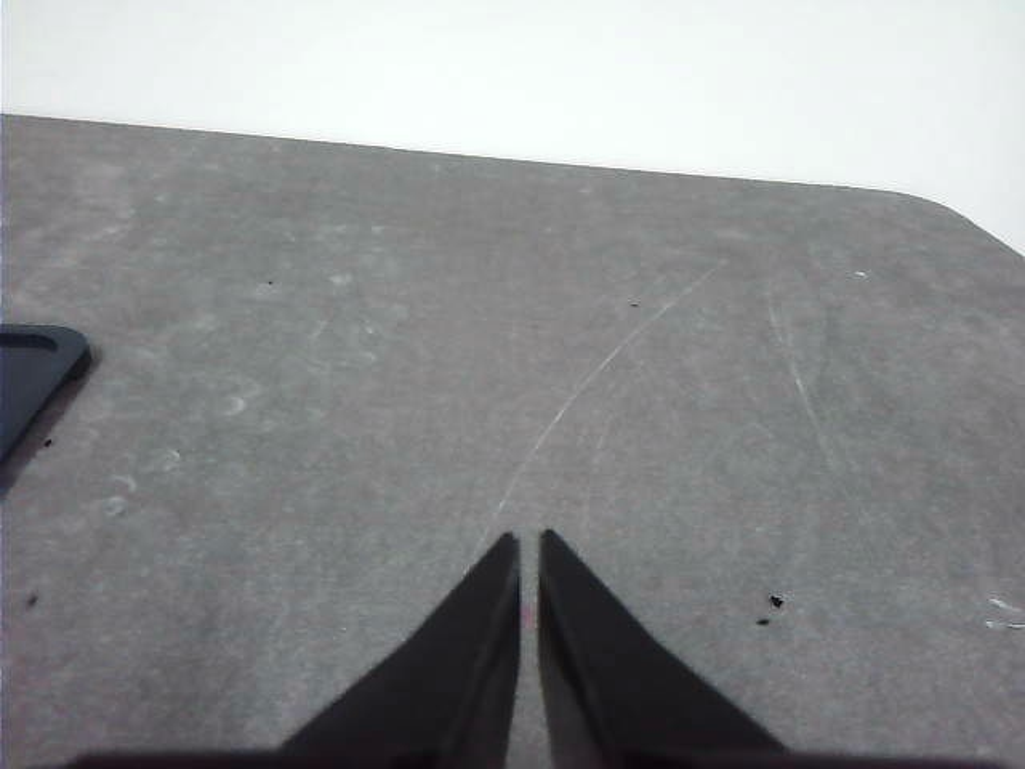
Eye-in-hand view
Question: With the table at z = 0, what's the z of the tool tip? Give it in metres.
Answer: 0.120

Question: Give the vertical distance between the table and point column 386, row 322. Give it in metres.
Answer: 0.000

